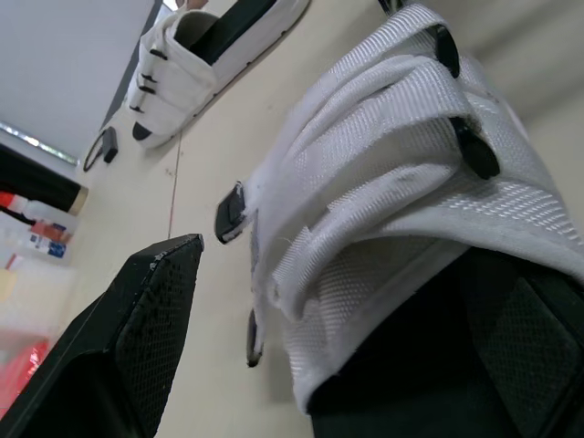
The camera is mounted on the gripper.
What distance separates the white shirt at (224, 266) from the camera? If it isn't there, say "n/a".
n/a
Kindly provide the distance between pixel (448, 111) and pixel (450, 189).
roughly 1.5 cm
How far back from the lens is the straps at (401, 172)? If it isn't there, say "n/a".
7.0 cm or so.
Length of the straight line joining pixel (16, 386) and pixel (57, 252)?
About 20.5 cm, straight-line.
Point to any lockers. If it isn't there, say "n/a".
n/a
